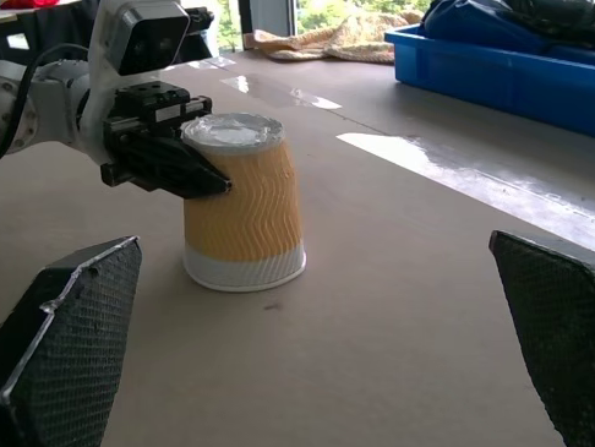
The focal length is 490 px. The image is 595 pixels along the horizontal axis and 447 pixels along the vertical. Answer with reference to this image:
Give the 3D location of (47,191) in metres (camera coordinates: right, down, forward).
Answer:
(-0.209, -0.026, 0.389)

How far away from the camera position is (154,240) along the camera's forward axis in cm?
32.0

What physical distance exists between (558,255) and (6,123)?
328 mm

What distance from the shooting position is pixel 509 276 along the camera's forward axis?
0.097m

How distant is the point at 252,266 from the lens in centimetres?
26.6

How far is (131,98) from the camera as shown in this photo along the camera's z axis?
0.271 m

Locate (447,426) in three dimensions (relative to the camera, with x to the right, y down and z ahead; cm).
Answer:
(5.9, 8.0, 19.6)

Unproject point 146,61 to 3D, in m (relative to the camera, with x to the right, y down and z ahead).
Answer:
(-0.088, -0.094, 0.271)

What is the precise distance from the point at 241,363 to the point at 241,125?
0.403 feet

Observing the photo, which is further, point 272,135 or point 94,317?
point 272,135

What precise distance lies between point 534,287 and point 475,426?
0.130 meters

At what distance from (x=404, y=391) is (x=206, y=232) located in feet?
0.415

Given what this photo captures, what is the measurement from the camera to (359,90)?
57.5 cm

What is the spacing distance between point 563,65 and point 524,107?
61 mm

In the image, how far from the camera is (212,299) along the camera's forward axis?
0.879ft

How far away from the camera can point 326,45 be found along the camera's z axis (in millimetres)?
749

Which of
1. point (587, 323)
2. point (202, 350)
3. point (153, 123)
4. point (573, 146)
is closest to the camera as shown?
point (587, 323)

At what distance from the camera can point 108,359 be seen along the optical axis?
0.081m

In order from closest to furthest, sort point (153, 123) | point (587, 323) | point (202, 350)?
point (587, 323) < point (202, 350) < point (153, 123)

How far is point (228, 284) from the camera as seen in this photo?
27.0 cm

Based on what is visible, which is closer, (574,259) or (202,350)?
(574,259)

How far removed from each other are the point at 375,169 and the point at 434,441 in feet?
0.779

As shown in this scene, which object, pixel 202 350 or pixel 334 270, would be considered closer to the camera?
pixel 202 350
